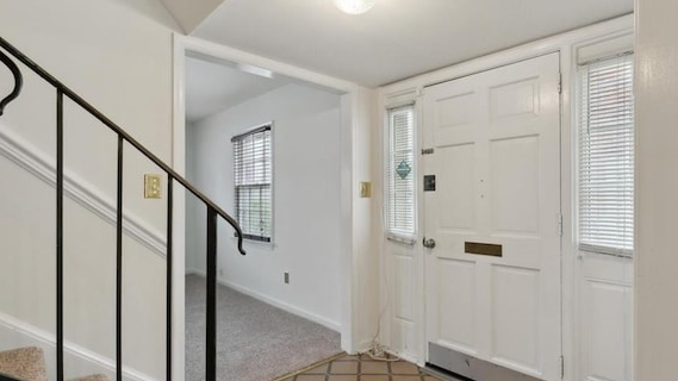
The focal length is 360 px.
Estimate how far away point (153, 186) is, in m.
1.95
